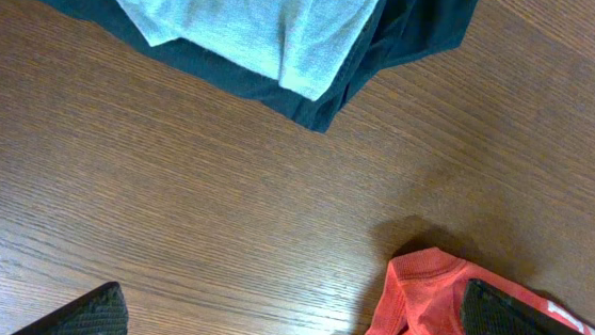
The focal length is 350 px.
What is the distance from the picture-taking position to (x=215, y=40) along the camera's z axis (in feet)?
0.463

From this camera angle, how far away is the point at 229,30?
13.9cm

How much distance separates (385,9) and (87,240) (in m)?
0.227

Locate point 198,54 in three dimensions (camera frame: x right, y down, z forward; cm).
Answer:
(-4.6, -5.2, 16.1)

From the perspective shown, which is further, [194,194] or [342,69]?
[194,194]

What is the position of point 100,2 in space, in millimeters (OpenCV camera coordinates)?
(-83, -70, 147)

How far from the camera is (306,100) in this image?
18.4cm

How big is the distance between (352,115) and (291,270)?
0.387 feet

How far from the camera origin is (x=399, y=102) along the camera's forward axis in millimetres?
230

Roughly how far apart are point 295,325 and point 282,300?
27 millimetres

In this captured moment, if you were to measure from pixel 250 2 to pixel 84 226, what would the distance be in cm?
17.3

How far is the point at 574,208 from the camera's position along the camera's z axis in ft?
0.924

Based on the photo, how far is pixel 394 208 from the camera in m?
0.251

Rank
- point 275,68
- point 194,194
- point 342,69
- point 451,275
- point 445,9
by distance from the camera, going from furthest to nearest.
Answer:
point 451,275
point 194,194
point 445,9
point 342,69
point 275,68

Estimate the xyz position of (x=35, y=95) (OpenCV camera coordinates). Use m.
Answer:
(-0.145, -0.040, 0.191)

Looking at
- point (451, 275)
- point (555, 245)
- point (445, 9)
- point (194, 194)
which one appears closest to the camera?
point (445, 9)

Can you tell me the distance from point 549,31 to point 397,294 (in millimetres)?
212

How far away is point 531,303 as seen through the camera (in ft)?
0.946

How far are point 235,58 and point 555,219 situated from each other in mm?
288

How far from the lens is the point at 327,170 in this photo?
234 mm

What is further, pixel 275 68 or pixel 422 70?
pixel 422 70

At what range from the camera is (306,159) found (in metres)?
0.229

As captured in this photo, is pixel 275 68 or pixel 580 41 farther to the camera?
pixel 580 41
